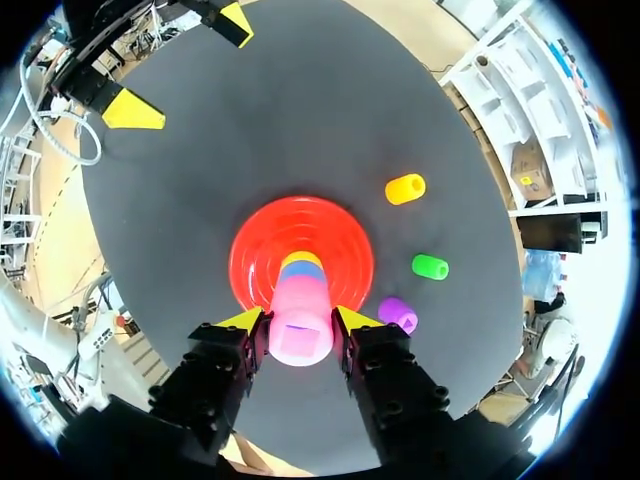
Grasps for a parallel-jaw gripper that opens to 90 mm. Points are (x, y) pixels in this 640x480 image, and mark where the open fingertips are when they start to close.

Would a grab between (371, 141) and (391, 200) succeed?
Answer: No

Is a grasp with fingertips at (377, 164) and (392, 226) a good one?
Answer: No

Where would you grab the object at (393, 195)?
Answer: [[395, 171], [409, 209]]

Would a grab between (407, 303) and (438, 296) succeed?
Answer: No

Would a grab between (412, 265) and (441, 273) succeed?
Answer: Yes

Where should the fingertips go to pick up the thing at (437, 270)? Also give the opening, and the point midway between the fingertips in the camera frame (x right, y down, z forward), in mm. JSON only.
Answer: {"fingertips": [[422, 283], [431, 248]], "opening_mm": 47, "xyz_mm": [153, 42, 238]}

